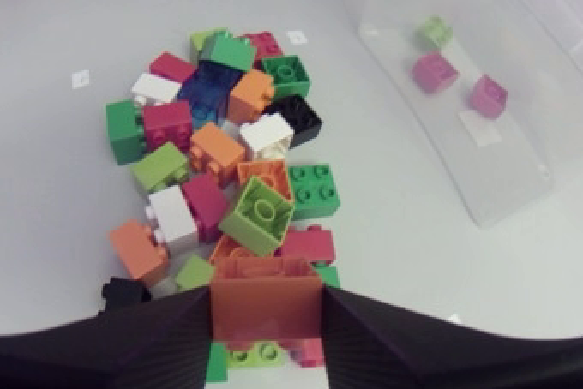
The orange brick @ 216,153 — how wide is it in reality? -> 3.5cm
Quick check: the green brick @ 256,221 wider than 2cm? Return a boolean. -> True
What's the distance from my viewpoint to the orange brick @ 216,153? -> 24.1cm
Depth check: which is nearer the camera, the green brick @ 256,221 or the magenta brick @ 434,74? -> The green brick
